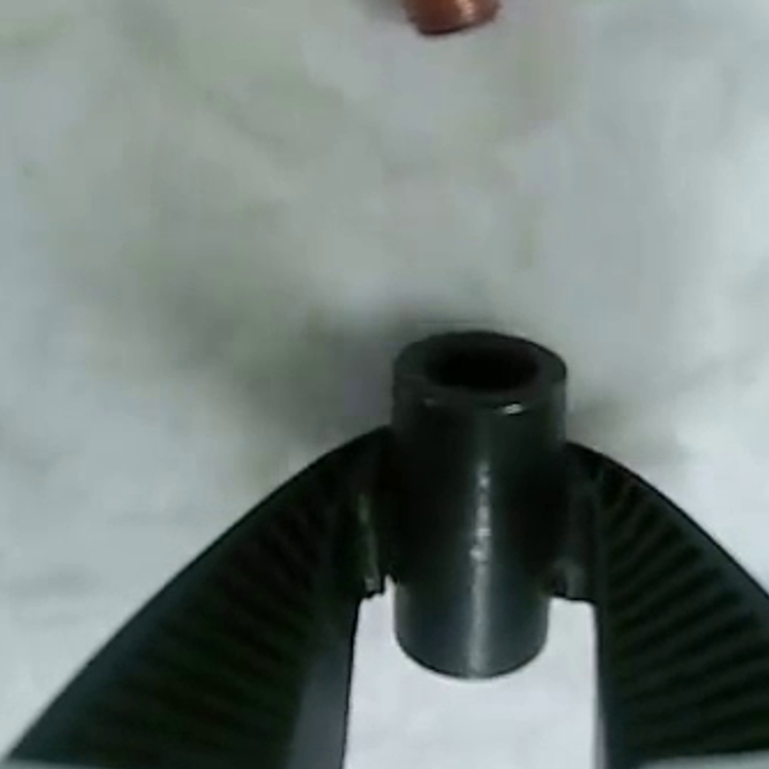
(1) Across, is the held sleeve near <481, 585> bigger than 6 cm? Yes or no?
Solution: No.
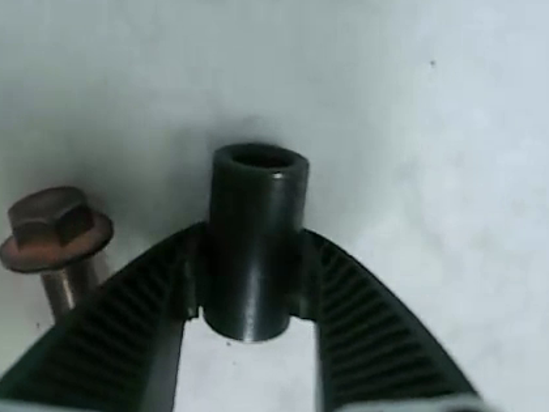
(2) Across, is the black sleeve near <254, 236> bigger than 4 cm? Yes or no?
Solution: No.
